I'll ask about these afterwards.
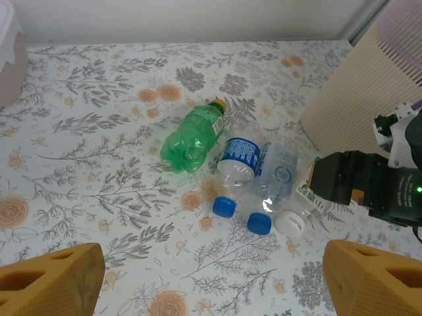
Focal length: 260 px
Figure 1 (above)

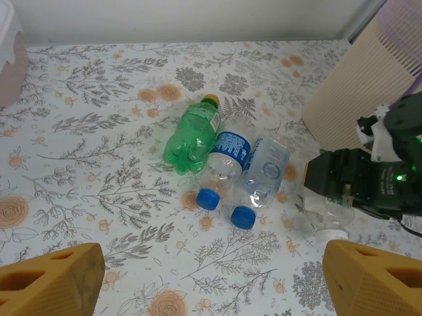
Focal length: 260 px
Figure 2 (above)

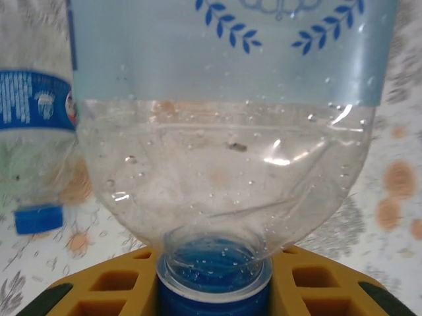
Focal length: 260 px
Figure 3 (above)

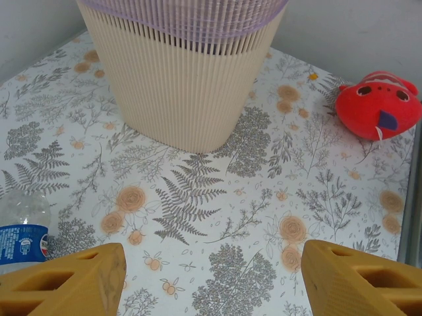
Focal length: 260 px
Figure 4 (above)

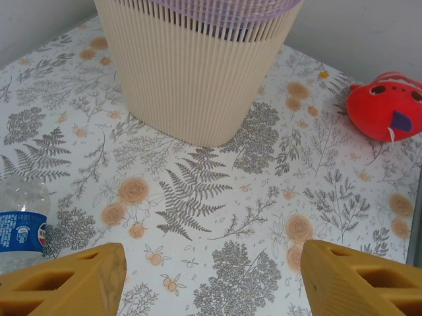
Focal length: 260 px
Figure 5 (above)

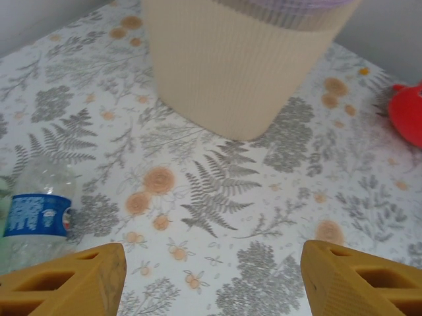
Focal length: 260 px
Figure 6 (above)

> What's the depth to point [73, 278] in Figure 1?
7.5 cm
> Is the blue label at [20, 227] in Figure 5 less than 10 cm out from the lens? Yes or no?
no
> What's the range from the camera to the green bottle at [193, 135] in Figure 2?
35.2 cm
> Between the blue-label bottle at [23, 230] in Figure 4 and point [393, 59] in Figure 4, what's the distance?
77.3 cm
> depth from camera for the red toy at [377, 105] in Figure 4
41.2 cm
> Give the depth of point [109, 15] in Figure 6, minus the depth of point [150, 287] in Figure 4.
17.4 cm
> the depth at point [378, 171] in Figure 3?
27.3 cm
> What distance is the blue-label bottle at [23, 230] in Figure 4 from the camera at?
28.5 cm
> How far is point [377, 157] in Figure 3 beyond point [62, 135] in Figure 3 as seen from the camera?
9.3 cm
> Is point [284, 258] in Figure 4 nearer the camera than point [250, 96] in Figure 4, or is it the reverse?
point [284, 258] in Figure 4
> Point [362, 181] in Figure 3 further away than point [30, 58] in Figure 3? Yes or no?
yes
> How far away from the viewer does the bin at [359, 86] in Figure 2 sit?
40.6 cm
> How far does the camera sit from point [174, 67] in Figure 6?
31.7 cm
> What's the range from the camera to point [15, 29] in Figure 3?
23.3 cm
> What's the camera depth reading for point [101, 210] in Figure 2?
33.4 cm
